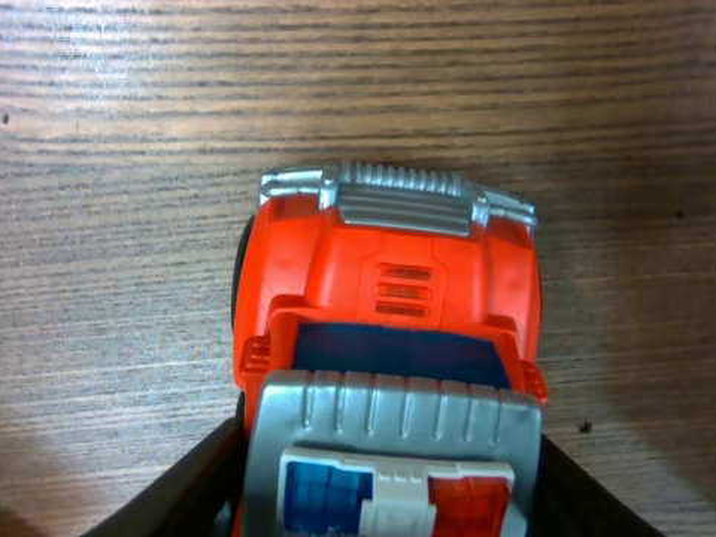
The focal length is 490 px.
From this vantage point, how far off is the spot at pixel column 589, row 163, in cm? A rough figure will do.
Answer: 11 centimetres.
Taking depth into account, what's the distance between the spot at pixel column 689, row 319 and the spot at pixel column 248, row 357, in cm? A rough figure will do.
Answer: 12 centimetres.
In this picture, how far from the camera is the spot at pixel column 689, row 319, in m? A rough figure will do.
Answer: 0.13 metres.
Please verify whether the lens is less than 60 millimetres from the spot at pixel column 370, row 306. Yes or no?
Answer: No.
